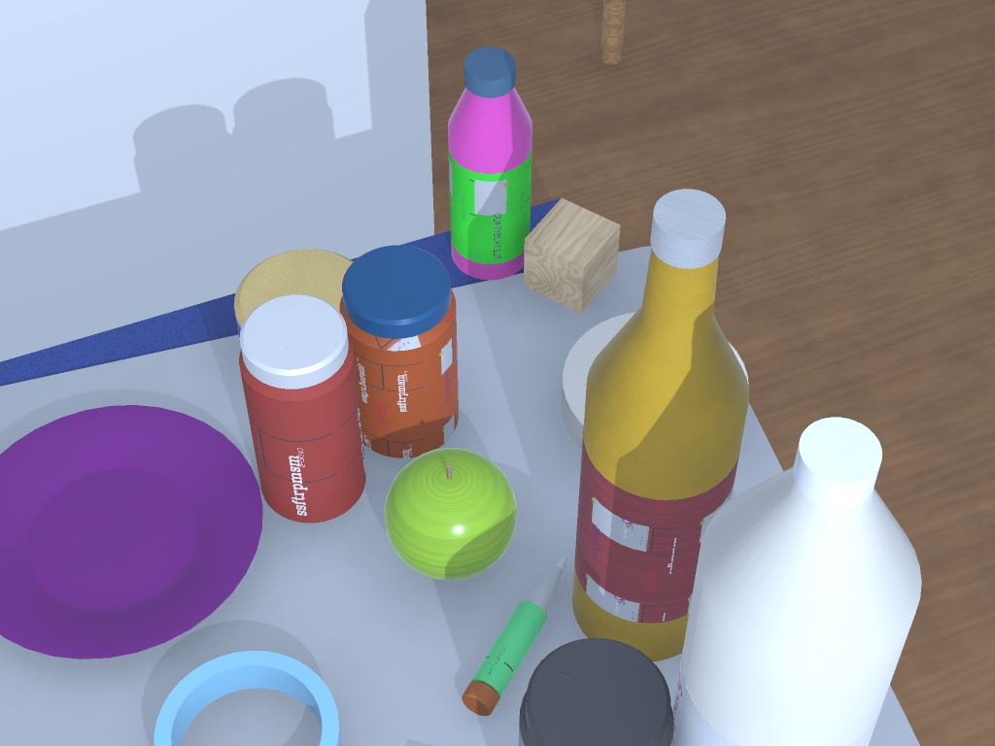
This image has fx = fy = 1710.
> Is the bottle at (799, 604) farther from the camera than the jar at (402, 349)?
no
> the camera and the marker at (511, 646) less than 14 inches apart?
no
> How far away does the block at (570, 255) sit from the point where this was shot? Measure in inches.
roughly 41.3 inches
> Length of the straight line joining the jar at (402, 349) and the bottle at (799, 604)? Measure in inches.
roughly 13.3 inches
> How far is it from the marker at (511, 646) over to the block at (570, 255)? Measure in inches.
roughly 10.3 inches
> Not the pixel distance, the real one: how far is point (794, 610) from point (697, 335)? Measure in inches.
roughly 5.9 inches
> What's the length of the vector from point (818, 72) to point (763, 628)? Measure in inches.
roughly 67.3 inches
